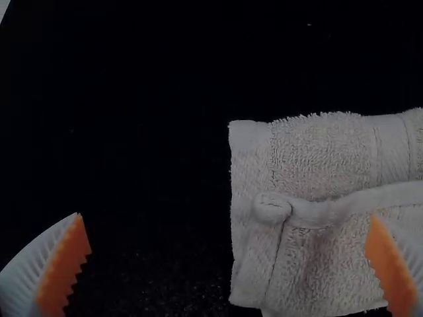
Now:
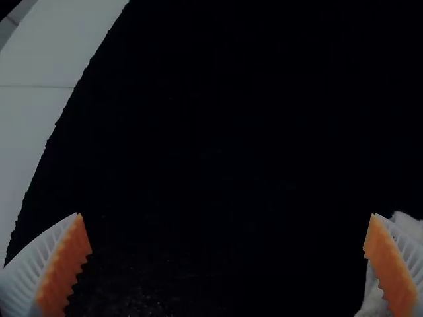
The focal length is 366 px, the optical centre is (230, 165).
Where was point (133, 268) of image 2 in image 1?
hidden
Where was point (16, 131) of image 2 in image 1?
out of view
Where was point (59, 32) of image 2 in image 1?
out of view
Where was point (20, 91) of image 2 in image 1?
out of view
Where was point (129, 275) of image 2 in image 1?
hidden
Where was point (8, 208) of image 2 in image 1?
out of view
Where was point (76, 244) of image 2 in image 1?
on the gripper
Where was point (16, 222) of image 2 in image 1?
out of view
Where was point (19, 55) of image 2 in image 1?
out of view
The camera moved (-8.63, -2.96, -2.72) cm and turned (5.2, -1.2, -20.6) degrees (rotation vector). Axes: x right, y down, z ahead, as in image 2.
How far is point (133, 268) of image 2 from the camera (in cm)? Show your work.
Same point in image 1: hidden, so can't triangulate
Depth by eye ~ 23.0 cm
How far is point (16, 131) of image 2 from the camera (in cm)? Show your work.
Same point in image 1: out of view, so can't triangulate
Depth by eye ~ 32.0 cm
